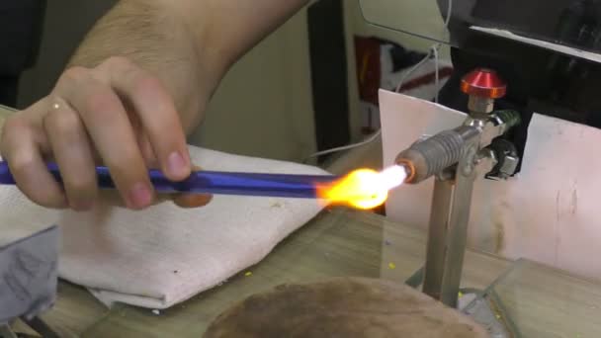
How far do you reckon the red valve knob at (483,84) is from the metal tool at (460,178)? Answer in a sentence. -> The estimated distance from the metal tool at (460,178) to the red valve knob at (483,84) is 6.7 centimetres.
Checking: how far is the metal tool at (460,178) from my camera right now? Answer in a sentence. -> Along the camera's viewing axis, the metal tool at (460,178) is 75.1 centimetres out.
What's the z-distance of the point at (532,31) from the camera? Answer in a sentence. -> The photo places the point at (532,31) at a depth of 87.7 centimetres.
